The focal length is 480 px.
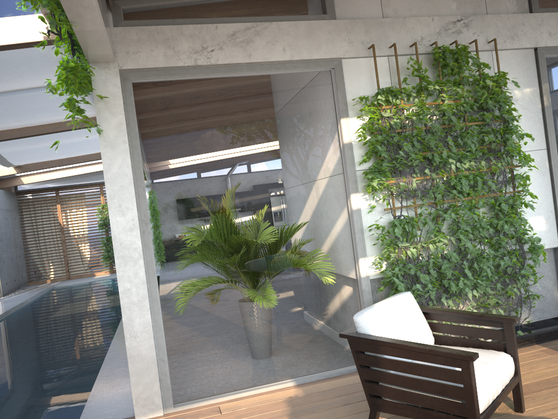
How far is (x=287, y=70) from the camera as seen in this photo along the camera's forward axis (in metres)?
4.01

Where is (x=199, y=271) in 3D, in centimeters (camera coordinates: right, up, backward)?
(-63, -49, -383)

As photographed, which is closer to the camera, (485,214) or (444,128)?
(444,128)

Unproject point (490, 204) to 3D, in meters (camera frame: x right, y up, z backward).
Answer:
(1.91, 0.04, -4.37)

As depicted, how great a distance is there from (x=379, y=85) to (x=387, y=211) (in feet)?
3.52

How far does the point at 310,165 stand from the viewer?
4.08 metres

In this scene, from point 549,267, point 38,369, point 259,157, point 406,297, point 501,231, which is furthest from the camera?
point 38,369

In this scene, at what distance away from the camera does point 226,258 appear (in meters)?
3.89

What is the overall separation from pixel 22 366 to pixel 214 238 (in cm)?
379

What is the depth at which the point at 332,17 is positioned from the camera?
4118 mm

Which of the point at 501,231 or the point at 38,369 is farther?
the point at 38,369

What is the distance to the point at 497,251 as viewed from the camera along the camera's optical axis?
14.4 ft

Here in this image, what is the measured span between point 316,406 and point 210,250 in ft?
4.64

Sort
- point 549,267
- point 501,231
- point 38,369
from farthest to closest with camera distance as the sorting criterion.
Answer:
point 38,369, point 549,267, point 501,231

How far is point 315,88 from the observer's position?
13.5ft

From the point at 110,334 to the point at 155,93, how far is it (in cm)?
462

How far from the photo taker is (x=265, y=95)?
3998 millimetres

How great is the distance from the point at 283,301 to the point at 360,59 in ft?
7.14

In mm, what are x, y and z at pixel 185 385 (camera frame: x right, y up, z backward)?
(-731, -1379, -3780)

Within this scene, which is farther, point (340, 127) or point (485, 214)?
point (485, 214)

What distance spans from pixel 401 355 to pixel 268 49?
2.59 m

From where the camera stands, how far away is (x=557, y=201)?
15.1ft

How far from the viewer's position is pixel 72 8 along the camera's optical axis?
2710 mm
